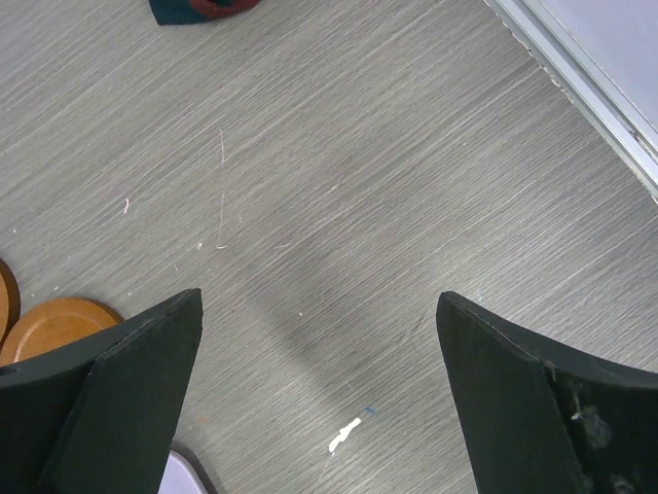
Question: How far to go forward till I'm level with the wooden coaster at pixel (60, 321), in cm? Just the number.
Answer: 7.6

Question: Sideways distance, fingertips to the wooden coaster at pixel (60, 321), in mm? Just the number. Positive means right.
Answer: -204

